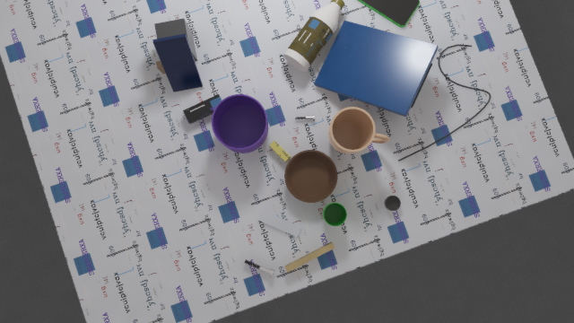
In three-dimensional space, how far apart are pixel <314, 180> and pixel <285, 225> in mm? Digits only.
116

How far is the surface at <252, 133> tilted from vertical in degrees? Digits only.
90

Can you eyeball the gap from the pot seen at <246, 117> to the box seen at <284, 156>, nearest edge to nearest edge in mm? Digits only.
14

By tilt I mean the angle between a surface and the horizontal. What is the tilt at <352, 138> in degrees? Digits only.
0

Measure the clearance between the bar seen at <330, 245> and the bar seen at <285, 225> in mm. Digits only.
43

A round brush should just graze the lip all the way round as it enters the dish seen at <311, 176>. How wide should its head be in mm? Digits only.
106

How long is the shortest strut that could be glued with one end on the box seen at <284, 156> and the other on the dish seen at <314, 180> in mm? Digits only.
8

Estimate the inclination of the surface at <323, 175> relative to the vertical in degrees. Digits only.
89

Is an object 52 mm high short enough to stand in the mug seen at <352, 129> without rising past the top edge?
yep

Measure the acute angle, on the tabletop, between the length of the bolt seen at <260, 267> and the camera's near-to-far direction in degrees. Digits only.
66

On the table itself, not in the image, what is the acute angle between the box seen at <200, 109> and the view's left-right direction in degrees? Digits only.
25

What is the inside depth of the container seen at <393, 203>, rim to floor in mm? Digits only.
13

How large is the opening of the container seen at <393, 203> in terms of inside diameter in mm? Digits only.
31

